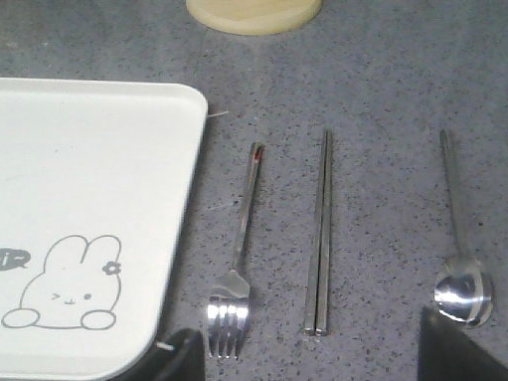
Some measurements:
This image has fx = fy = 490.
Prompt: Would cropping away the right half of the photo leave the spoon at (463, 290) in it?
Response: no

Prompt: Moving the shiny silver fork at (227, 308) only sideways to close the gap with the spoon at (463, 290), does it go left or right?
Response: right

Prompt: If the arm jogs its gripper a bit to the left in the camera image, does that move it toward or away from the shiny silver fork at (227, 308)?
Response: toward

